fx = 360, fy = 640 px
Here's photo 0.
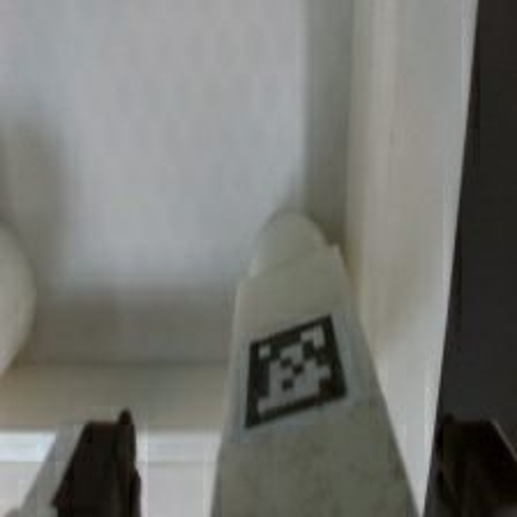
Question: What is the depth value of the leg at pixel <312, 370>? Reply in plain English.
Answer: Roughly 77 mm from the viewpoint.

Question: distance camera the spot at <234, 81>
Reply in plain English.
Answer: Its depth is about 125 mm.

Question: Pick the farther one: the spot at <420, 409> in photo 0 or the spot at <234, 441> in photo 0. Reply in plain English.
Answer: Farther: the spot at <420, 409> in photo 0

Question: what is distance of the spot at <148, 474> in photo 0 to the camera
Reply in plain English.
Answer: It's 127 mm away.

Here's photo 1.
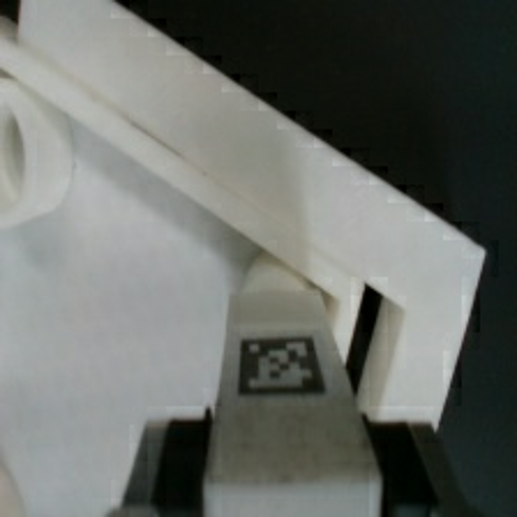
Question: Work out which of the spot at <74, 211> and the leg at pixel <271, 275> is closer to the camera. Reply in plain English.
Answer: I'd say the leg at pixel <271, 275>.

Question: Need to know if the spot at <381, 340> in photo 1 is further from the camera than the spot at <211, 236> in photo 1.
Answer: no

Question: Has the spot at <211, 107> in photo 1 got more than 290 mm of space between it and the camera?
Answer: no

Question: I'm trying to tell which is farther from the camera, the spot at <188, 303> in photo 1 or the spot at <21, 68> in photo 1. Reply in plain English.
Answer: Looks like the spot at <188, 303> in photo 1.

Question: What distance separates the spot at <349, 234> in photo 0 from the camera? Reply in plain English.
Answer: About 126 mm from the camera.

